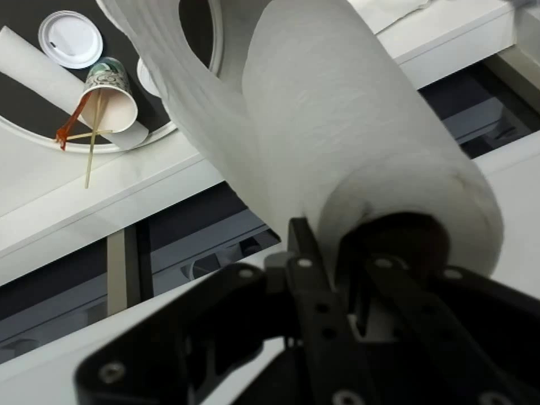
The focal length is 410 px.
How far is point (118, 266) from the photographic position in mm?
857

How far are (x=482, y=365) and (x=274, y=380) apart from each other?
39 millimetres

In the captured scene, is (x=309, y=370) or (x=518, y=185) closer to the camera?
(x=309, y=370)

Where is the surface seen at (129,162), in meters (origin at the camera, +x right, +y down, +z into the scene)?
(-0.293, -0.083, 0.843)

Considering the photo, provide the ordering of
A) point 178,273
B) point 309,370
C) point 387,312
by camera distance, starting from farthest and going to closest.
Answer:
1. point 178,273
2. point 387,312
3. point 309,370

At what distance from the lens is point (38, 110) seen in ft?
2.347

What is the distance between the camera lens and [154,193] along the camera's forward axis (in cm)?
83.8

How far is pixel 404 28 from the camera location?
30.77 inches

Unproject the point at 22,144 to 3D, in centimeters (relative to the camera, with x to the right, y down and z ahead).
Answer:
(-48.1, -11.3, 77.4)

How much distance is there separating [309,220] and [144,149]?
0.748 m

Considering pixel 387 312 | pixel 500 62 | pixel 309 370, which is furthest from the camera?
pixel 500 62

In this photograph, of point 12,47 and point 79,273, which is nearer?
point 12,47

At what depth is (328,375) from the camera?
0.246 feet

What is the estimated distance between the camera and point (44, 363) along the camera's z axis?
0.738 metres

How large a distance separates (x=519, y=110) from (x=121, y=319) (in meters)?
0.857

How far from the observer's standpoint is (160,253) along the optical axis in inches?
38.19

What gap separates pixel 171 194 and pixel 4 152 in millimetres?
332

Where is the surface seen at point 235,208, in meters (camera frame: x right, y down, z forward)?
(-0.082, 0.014, 0.961)

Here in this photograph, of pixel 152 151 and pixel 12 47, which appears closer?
pixel 12 47

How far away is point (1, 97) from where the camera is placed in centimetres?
68.0

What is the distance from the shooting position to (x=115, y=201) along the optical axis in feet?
2.708

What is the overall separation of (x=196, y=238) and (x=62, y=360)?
0.375 m

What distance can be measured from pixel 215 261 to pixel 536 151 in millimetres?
677
